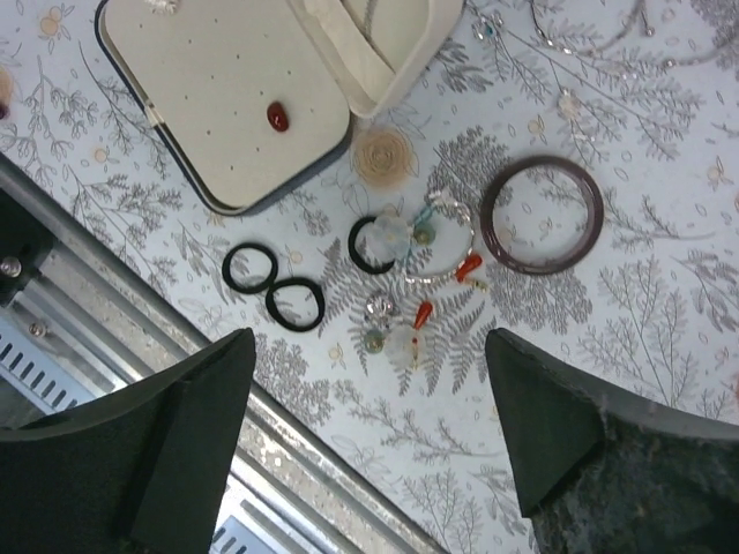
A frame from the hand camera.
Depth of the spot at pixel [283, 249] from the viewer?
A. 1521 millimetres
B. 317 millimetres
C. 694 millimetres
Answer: B
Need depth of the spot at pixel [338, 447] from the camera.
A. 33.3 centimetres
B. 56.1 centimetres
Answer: A
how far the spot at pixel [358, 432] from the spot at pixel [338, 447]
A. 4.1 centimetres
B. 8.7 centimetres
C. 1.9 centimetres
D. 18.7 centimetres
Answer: C
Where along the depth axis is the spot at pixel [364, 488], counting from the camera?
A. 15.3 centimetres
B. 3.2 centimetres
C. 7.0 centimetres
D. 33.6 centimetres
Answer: D
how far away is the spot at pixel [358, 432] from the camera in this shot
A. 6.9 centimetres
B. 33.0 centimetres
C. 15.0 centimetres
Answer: B
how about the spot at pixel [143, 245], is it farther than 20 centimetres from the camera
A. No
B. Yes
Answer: B
